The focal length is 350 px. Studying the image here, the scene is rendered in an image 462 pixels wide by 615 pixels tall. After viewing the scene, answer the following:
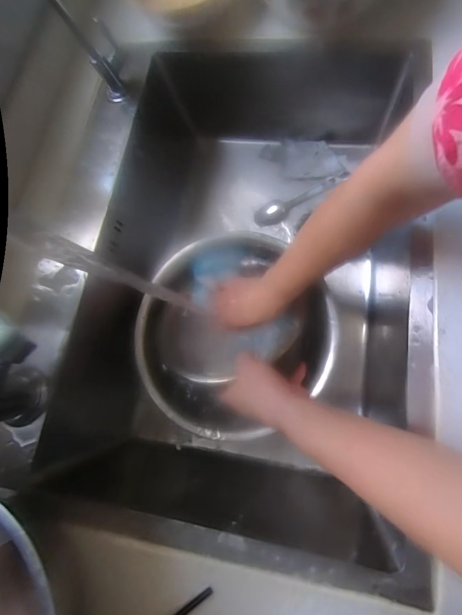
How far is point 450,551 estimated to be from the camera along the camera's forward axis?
230 mm

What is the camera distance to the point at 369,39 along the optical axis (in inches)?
16.40

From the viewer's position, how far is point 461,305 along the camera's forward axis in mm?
328

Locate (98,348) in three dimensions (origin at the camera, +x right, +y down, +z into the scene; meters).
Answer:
(-0.227, 0.061, 0.648)

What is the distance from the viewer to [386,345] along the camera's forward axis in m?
0.59

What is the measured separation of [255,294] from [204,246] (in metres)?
0.11

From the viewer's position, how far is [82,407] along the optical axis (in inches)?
24.49

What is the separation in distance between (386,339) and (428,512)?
1.239ft

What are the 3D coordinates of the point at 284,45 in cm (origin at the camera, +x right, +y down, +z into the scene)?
(7.5, -37.7, 43.5)

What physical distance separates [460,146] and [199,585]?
401 mm

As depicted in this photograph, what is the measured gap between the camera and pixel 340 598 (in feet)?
1.06

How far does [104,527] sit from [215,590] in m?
0.11

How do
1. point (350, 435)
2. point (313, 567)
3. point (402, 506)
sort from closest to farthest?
1. point (402, 506)
2. point (350, 435)
3. point (313, 567)

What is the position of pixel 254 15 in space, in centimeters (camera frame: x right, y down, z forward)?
(2.9, -38.0, 39.0)

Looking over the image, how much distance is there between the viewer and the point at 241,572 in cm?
34.1

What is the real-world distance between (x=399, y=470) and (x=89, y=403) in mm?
509

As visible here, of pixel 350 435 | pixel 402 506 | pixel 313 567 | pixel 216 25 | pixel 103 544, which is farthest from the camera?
pixel 216 25

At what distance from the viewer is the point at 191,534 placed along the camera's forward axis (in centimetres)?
35.6

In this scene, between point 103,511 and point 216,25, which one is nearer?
point 103,511

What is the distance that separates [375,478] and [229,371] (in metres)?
0.25

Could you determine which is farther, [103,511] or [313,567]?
[103,511]

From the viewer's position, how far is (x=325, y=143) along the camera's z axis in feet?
1.83

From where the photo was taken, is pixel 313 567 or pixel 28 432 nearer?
pixel 313 567
